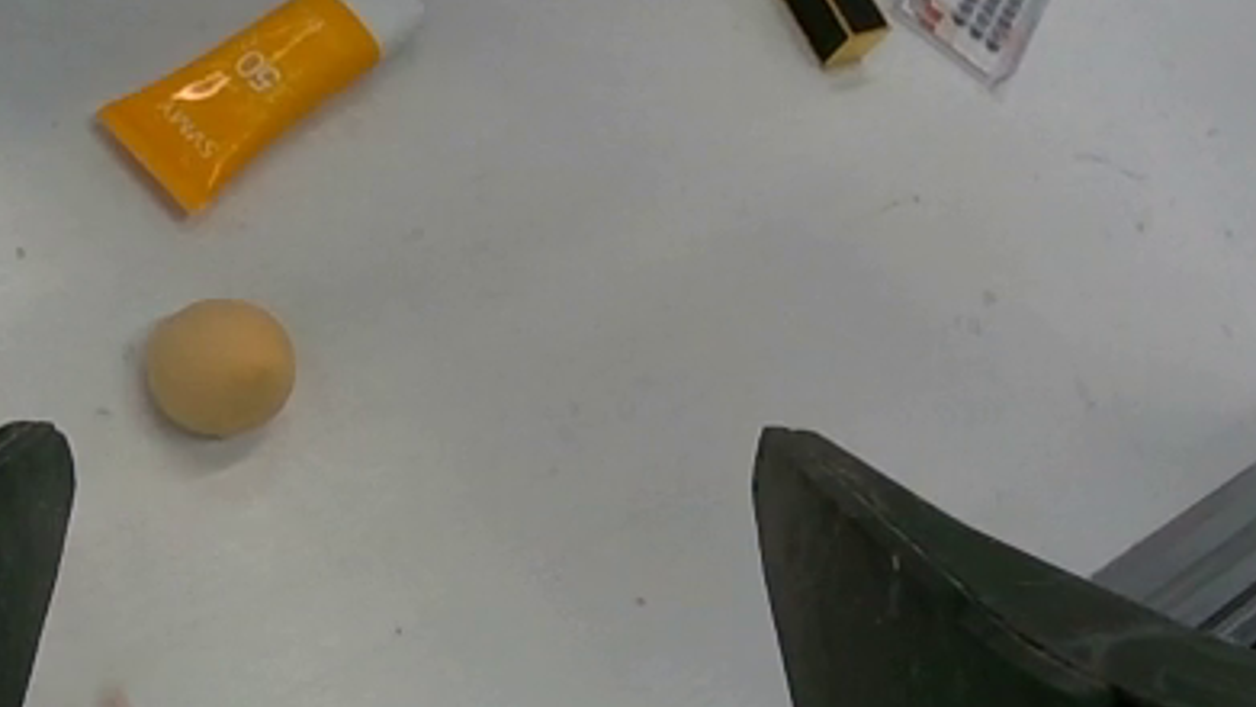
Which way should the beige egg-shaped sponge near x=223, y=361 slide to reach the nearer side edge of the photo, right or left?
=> Left.
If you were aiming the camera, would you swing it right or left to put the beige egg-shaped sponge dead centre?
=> Left.
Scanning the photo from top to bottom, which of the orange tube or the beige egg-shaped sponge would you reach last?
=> The beige egg-shaped sponge.
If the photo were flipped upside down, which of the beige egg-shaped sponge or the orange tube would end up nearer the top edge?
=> The beige egg-shaped sponge.
